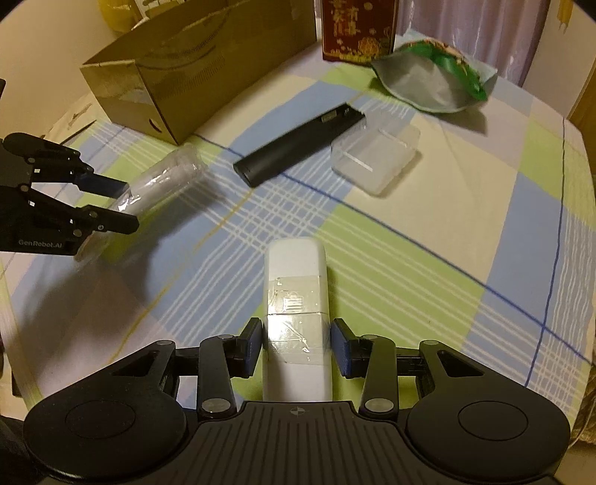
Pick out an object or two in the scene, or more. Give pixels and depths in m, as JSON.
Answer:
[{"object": "taped white remote", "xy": [296, 298], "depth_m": 0.144}]

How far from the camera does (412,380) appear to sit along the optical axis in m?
0.148

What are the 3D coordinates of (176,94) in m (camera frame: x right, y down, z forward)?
(-0.134, -0.179, 0.247)

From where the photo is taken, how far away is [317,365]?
5.08 inches

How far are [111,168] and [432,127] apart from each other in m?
0.406

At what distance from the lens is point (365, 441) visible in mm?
46

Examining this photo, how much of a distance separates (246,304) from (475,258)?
19.1 cm

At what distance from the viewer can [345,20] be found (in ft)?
0.910

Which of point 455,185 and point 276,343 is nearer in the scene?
point 276,343

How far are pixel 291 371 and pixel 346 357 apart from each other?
0.131 ft

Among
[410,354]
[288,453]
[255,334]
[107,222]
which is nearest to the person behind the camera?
[288,453]

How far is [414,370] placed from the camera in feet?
0.268

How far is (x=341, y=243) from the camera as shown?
21.8 centimetres

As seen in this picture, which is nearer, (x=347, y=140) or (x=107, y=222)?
(x=107, y=222)

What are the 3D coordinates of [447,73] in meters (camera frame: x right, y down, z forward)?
(0.177, -0.217, 0.239)

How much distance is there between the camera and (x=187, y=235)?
9.24 inches

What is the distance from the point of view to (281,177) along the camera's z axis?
0.254m

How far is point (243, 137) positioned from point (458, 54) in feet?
1.017
